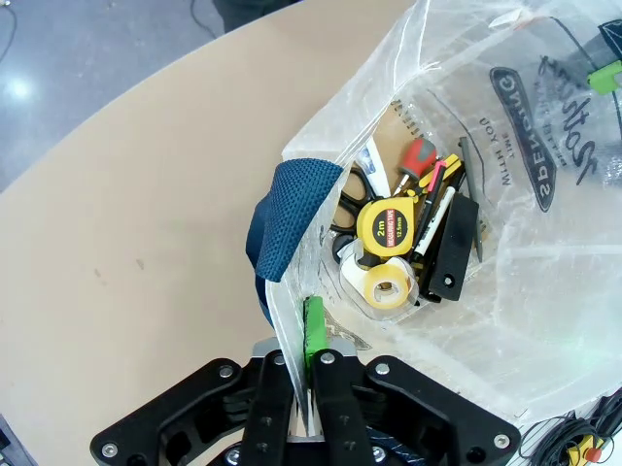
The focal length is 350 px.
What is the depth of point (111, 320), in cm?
36.8
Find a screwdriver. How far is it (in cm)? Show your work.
Pixel: (420, 155)
Endpoints: (401, 160), (421, 175)
Apparent size = √((421 − 401)² + (175 − 160)²) = 25 px
Real size ≈ 2.5 cm
Depth = focal length × real size ÷ apparent size = 350 × 2.5 ÷ 25 = 35.0 cm
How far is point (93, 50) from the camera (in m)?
1.18
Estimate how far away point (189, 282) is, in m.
0.38
